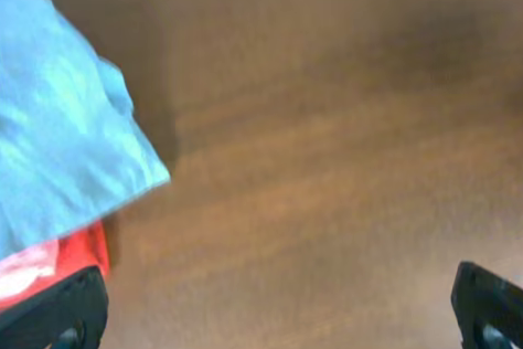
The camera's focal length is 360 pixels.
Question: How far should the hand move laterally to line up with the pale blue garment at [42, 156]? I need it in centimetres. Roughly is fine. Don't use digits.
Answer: left fifteen centimetres

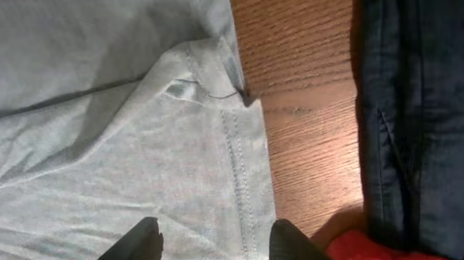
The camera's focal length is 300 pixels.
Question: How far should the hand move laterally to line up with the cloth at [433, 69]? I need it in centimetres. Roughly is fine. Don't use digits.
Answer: right ten centimetres

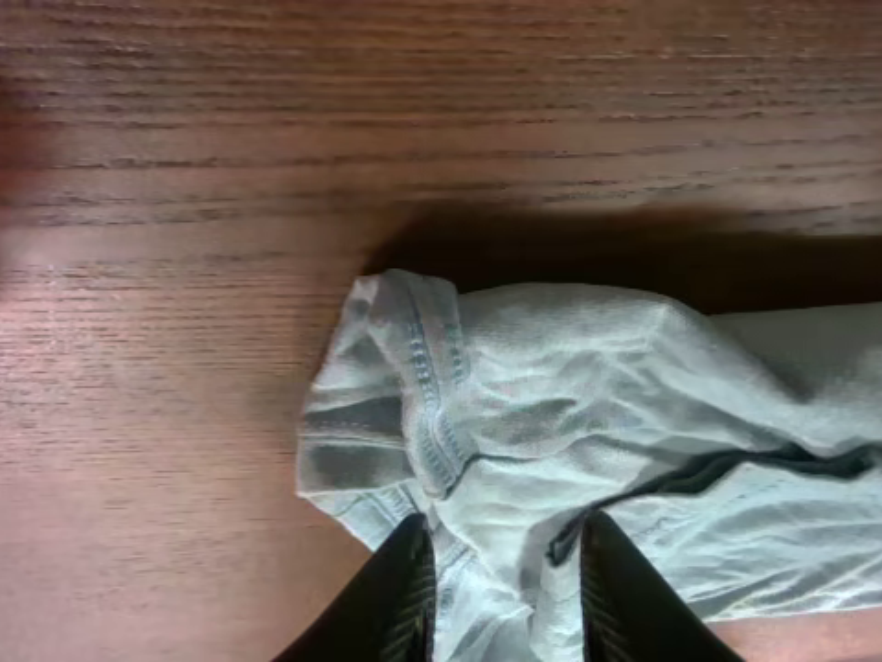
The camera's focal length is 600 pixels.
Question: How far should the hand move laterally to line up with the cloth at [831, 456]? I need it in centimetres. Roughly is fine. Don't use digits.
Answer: right eight centimetres

